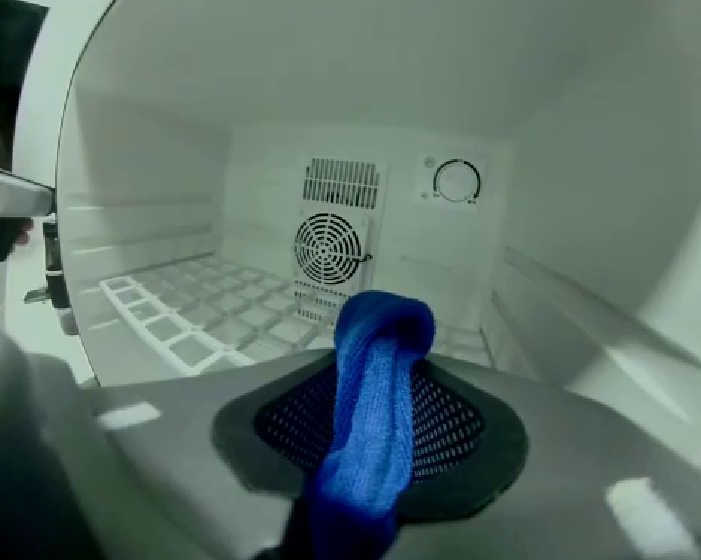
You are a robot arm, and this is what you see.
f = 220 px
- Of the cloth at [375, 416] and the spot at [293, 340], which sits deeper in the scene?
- the spot at [293, 340]
